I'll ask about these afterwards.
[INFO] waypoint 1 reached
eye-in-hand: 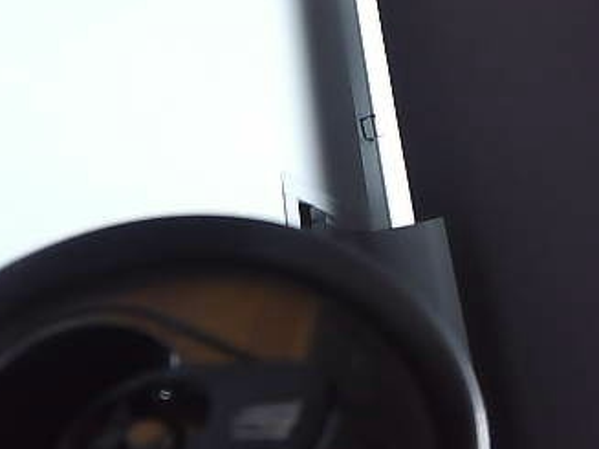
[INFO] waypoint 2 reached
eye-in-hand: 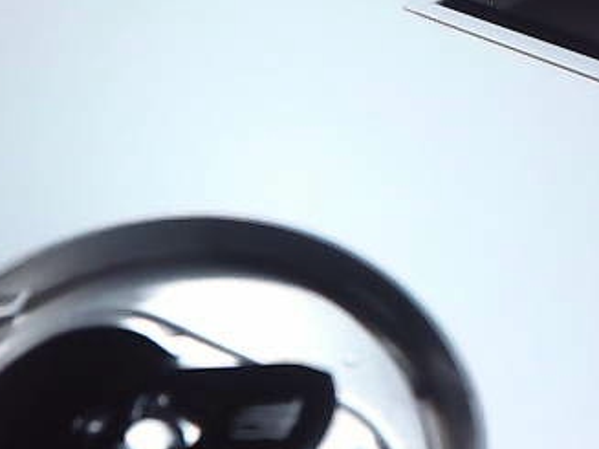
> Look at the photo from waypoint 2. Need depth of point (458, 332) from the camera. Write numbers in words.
eleven inches
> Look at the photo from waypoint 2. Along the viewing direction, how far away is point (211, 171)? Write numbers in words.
fourteen inches
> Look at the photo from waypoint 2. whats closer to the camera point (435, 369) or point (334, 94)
point (435, 369)
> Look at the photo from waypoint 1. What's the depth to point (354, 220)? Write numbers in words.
twenty-one inches
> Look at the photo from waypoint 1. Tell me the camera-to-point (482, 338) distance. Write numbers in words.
twenty-one inches
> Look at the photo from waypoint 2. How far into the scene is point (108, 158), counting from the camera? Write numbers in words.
fifteen inches
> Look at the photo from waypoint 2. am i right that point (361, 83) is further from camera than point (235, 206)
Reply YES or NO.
YES
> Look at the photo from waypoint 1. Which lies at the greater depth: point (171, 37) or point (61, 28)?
point (171, 37)
